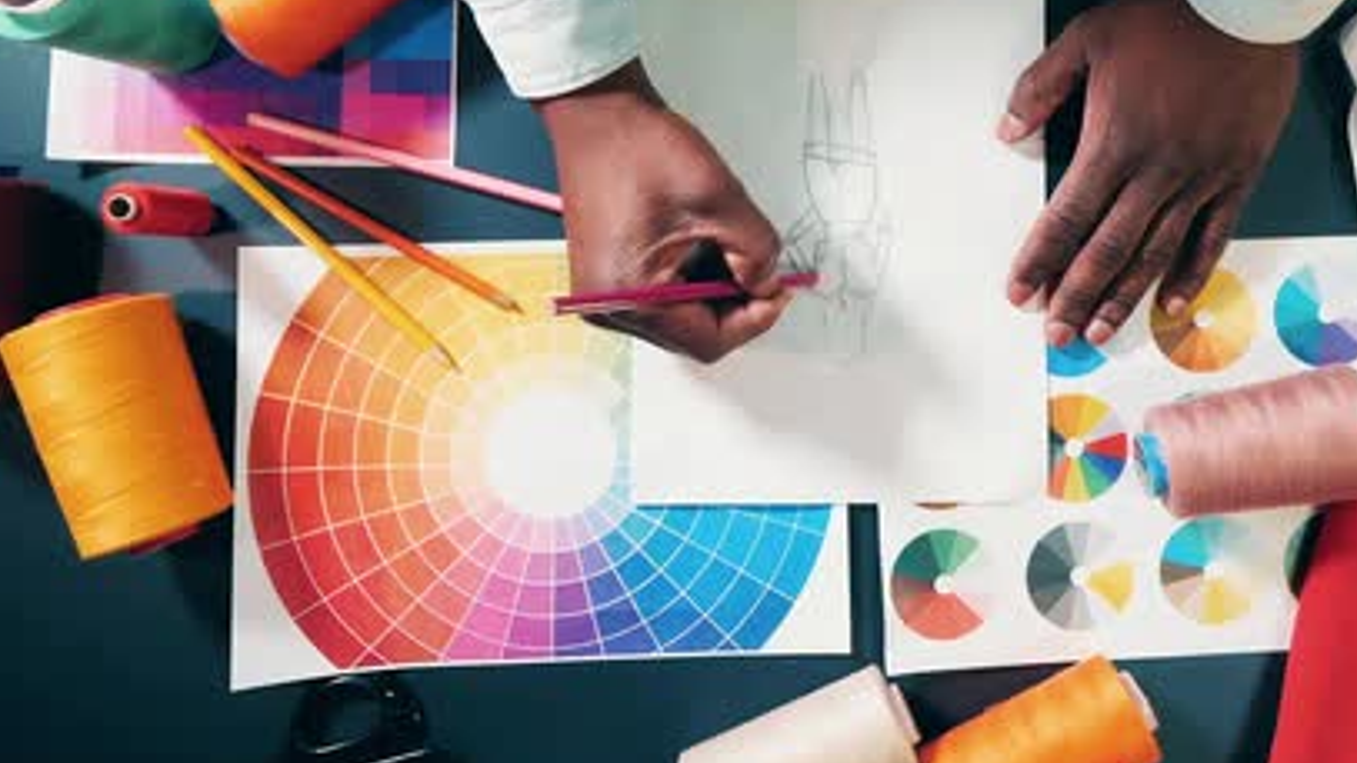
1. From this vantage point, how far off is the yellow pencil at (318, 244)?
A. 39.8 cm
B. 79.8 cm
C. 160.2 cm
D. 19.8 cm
B. 79.8 cm
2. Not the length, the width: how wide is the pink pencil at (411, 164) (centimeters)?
0.7 cm
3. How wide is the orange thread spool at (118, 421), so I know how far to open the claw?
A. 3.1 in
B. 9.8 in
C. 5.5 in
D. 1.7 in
A. 3.1 in
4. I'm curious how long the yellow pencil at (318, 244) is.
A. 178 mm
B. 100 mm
A. 178 mm
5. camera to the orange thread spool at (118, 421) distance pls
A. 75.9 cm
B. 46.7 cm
A. 75.9 cm
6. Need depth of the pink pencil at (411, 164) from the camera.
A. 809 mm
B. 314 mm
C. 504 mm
A. 809 mm
